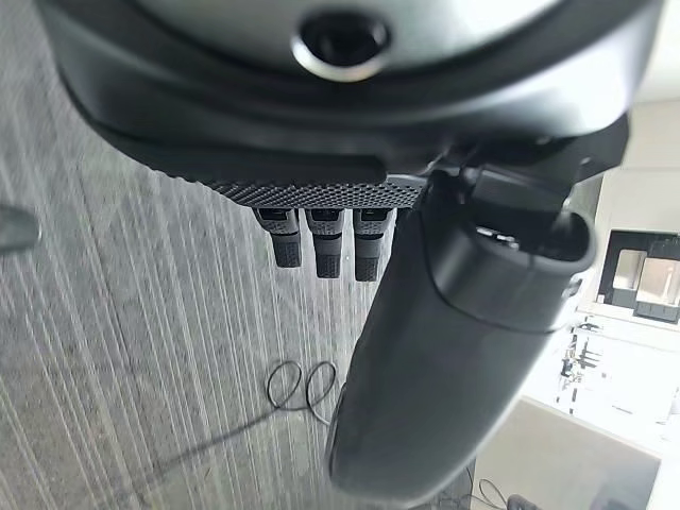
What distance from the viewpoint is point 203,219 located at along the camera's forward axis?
0.609 metres

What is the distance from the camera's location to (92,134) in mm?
475

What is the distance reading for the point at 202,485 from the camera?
722 millimetres

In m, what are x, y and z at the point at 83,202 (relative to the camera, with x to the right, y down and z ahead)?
(-0.412, -0.097, 0.484)

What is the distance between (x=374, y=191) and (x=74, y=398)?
67.9cm

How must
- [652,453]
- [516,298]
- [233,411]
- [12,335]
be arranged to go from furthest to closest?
[652,453] → [233,411] → [12,335] → [516,298]

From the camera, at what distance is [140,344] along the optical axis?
579 mm

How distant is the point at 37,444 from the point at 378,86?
746 mm

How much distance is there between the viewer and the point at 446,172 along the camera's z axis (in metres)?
0.065

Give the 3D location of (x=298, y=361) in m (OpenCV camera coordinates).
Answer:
(-0.155, 0.252, 0.849)

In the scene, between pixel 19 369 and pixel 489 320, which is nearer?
pixel 489 320

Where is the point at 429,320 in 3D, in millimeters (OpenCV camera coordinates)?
(16, 11, 68)

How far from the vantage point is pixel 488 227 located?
6.1cm

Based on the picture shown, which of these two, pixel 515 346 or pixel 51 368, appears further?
pixel 51 368

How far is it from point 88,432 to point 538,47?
766mm

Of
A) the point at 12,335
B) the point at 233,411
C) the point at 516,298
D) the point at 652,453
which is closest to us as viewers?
the point at 516,298

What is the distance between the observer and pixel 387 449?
0.282 ft

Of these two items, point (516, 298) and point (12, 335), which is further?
point (12, 335)

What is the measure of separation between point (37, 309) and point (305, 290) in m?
0.485

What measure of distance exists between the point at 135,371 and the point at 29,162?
367 mm

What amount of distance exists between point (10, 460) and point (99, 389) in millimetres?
147

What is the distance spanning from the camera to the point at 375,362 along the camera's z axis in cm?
7.9

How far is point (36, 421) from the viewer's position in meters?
0.493
